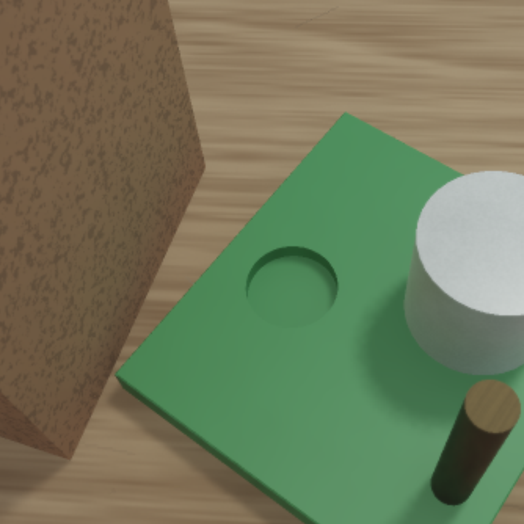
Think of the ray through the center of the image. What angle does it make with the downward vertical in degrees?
30

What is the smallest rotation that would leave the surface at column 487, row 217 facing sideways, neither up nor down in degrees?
90

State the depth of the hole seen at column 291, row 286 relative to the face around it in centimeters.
0.6

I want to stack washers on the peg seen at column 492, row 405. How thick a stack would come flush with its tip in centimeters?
6.3

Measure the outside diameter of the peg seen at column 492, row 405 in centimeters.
1.1

